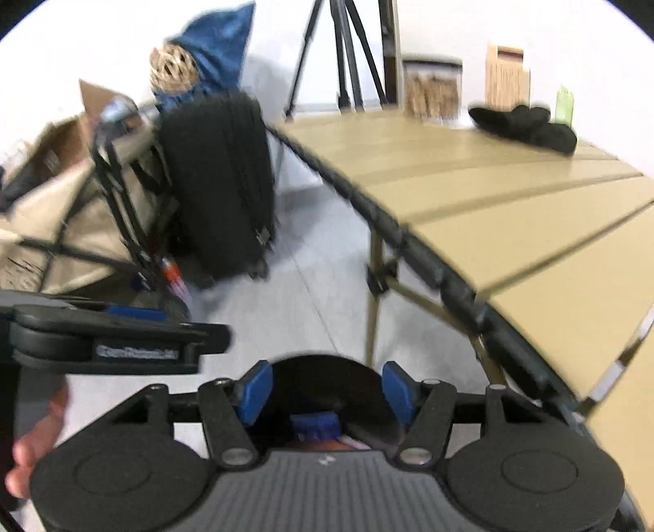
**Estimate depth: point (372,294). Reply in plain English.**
The distance from the camera to point (372,294) is 43.6 cm.

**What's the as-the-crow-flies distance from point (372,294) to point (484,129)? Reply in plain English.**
The estimated distance from point (484,129) to point (372,294) is 27.9 cm.

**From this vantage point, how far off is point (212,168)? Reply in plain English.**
The distance from the camera to point (212,168) is 65.6 cm.

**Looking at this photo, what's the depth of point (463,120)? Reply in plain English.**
Point (463,120) sits 33.0 cm from the camera.

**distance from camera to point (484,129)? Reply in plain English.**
The camera's distance to point (484,129) comes out to 30.2 cm.

